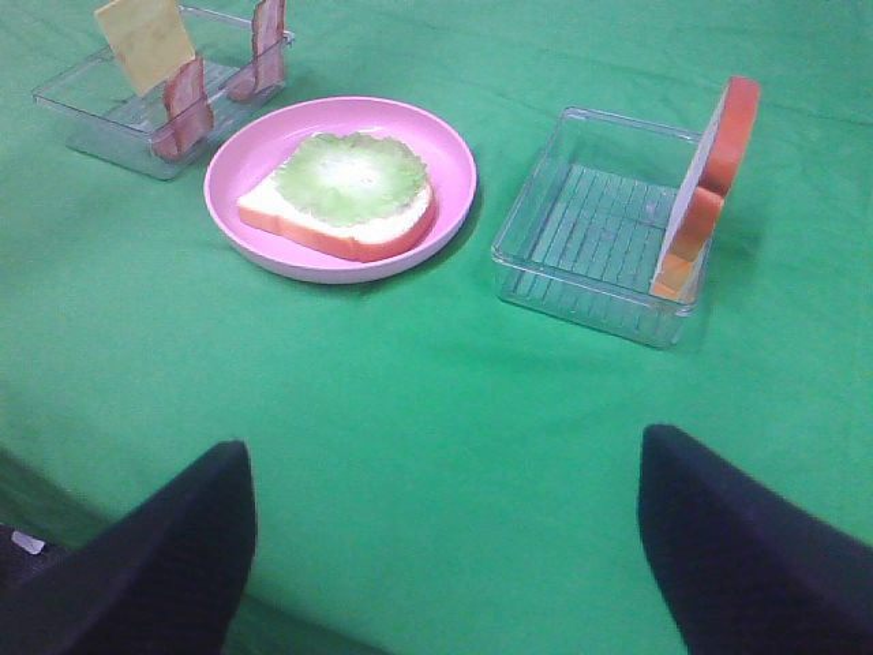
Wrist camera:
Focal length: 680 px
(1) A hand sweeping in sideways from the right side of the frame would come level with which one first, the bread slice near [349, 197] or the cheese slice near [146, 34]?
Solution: the bread slice
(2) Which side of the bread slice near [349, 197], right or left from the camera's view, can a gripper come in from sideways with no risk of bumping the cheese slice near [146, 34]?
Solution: right
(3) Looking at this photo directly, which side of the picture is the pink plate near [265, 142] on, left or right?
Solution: left
